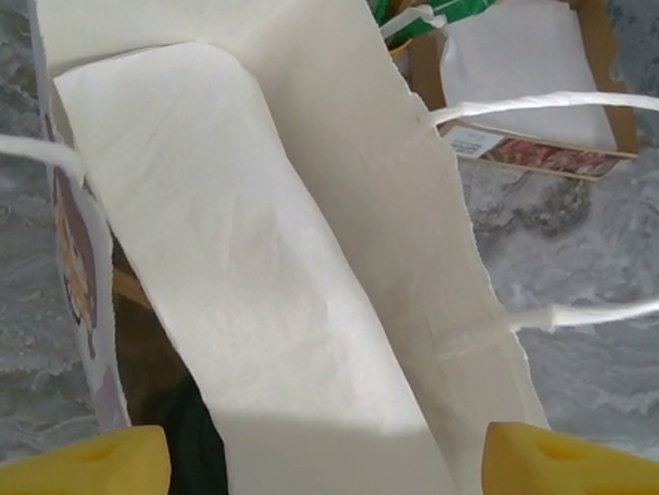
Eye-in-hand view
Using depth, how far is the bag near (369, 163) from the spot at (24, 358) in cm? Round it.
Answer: Around 28 centimeters.
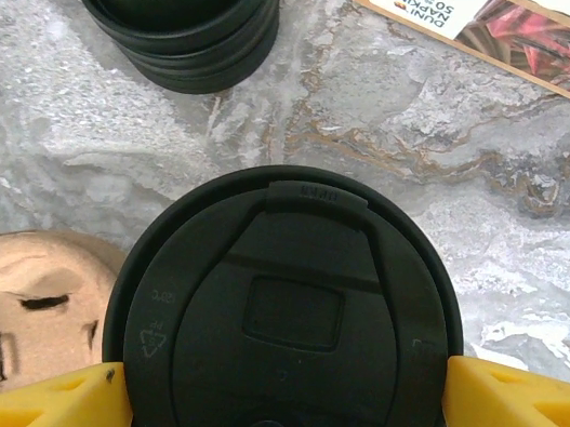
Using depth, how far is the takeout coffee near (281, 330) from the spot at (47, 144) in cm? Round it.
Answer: Around 20 centimeters.
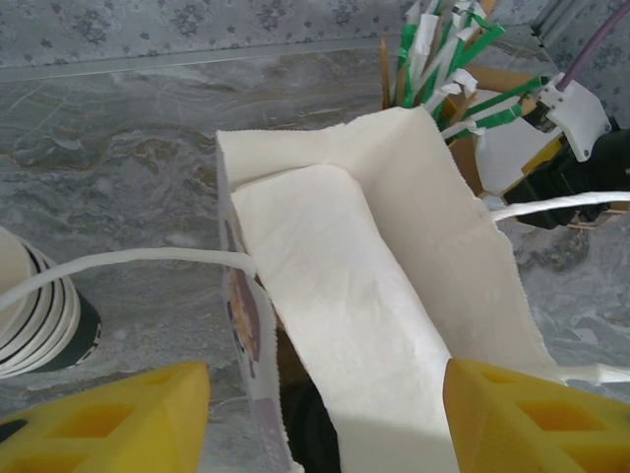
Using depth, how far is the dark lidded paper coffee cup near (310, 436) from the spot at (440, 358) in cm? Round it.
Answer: Around 12 centimeters.
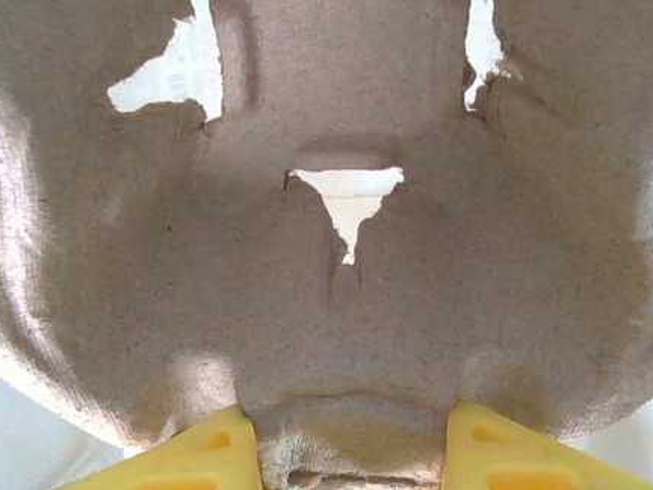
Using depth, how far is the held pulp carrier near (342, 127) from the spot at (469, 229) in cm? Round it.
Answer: Around 3 centimeters.
